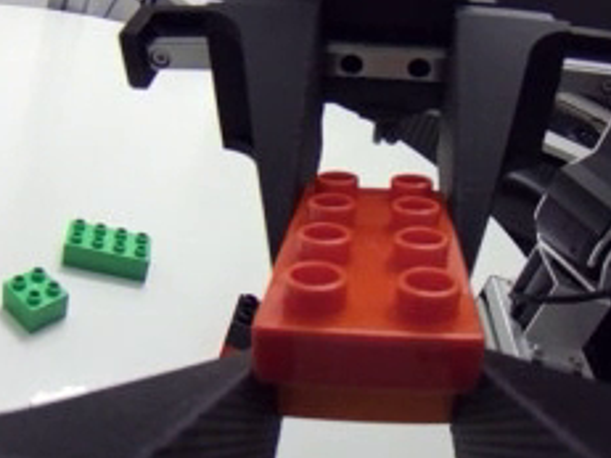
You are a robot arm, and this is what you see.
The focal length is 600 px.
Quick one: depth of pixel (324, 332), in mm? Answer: 83mm
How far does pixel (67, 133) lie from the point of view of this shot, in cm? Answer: 56.5cm
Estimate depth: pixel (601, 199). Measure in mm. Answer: 410mm
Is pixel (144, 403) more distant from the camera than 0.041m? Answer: yep
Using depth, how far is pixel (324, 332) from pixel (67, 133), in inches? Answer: 21.6in
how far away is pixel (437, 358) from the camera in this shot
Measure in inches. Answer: 3.2in
